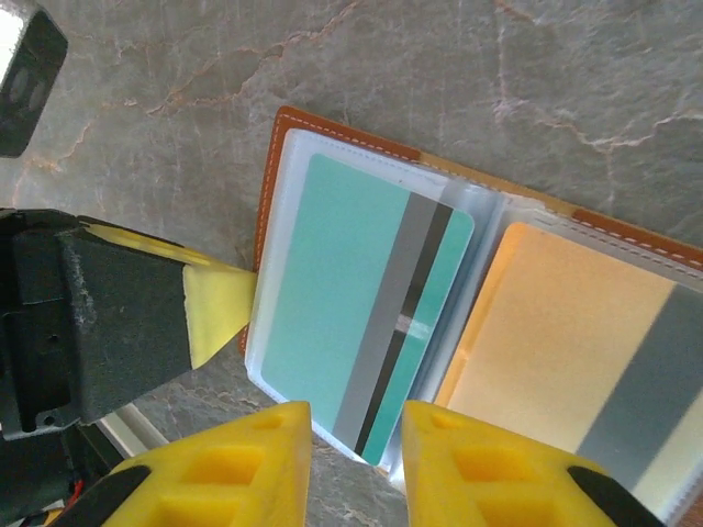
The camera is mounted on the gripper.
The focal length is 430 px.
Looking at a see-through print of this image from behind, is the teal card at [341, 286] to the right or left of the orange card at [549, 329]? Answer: right
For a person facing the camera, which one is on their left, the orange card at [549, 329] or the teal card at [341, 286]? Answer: the orange card
